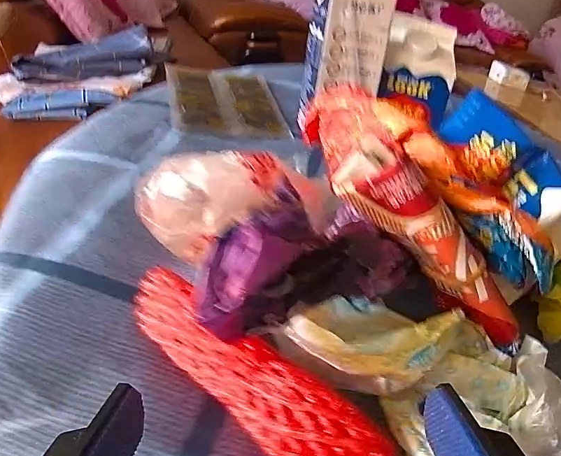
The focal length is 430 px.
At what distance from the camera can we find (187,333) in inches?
5.80

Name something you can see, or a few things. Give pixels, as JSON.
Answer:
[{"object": "red foam net", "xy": [270, 392]}, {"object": "crumpled clear-and-yellow wrapper", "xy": [431, 357]}]

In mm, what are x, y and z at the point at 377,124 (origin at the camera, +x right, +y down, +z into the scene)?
(40, -44, 174)

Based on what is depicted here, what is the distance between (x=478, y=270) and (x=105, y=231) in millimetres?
181

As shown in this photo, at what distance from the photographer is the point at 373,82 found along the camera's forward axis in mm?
329

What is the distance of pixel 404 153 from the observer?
0.153 metres

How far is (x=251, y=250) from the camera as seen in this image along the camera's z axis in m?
0.119

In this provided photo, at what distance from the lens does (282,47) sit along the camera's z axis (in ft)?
5.854

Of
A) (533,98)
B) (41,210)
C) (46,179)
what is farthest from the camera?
(533,98)

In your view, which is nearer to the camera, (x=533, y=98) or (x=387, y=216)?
(x=387, y=216)

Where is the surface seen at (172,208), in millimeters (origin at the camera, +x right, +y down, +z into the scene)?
(-48, -9, 190)

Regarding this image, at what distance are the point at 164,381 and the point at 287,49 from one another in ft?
6.071

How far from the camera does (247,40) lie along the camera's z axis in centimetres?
172.3

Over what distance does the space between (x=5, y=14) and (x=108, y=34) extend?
389 mm

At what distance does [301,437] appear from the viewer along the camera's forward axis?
12.0 centimetres

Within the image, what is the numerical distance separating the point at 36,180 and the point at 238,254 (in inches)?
7.93

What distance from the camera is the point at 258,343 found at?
146mm

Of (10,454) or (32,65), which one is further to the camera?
(32,65)
